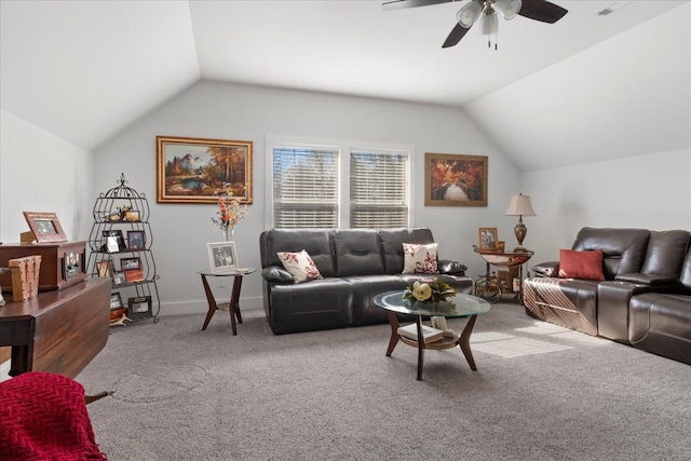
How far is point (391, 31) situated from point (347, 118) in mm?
1913

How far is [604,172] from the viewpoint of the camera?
4883 millimetres

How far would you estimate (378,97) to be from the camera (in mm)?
5320

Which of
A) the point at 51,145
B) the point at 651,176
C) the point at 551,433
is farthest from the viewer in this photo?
the point at 651,176

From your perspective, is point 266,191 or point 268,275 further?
point 266,191

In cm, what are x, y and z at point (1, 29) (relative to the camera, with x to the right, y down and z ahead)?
(-170, -99, 195)

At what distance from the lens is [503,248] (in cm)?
541

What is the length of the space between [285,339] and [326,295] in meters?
0.58

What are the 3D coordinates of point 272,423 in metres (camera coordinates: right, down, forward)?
(-0.40, 1.06, 2.16)

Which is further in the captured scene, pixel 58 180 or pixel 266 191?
pixel 266 191

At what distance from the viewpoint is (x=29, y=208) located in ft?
9.57

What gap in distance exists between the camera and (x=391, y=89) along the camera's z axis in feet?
16.2

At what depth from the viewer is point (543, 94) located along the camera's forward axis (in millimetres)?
4570

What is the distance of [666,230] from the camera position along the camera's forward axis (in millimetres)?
4160

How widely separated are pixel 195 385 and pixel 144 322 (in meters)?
1.96

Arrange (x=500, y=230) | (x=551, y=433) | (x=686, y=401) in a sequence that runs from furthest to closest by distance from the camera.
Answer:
(x=500, y=230) → (x=686, y=401) → (x=551, y=433)

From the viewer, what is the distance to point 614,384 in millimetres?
2678

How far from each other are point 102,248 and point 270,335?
1.86m

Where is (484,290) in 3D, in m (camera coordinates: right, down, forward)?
(1.97, 0.86, 5.61)

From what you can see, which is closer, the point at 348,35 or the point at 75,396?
the point at 75,396

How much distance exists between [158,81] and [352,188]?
259 centimetres

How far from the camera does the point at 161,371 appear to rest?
9.42 ft

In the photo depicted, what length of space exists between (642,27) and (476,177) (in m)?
2.85
